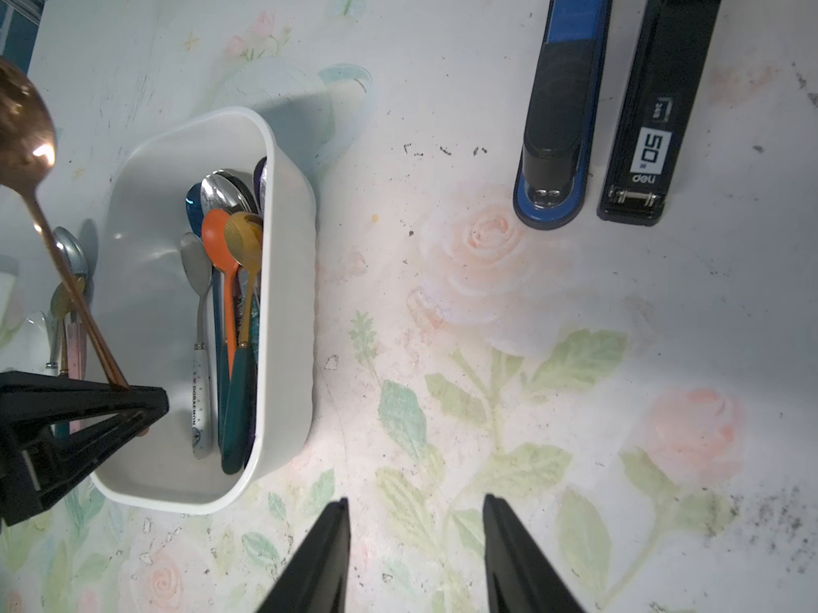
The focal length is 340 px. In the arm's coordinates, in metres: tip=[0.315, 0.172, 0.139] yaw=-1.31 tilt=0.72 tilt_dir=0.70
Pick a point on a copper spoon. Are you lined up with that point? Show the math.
Copper spoon: pixel (8, 151)
Spot straight below the gripper: (479, 439)
Offset right in the picture: about -0.193 m
Offset up in the picture: about 0.132 m
Picture right, in the arm's axes = (cos(yaw), sin(yaw)) = (cos(-1.31), sin(-1.31)) = (0.258, -0.966)
Picture up, in the arm's axes = (-sin(yaw), cos(yaw)) = (0.966, 0.258)
Move = offset right * picture right + offset up * picture up = -0.193 * (0.258, -0.966) + 0.132 * (0.966, 0.258) = (0.078, 0.220) m
Goal = tip + move = (0.315, 0.172) + (0.078, 0.220) = (0.393, 0.392) m
Distance to move = sqrt(0.078^2 + 0.220^2) = 0.233 m
Lined up (within 0.02 m)? 0.233 >= 0.02, so no
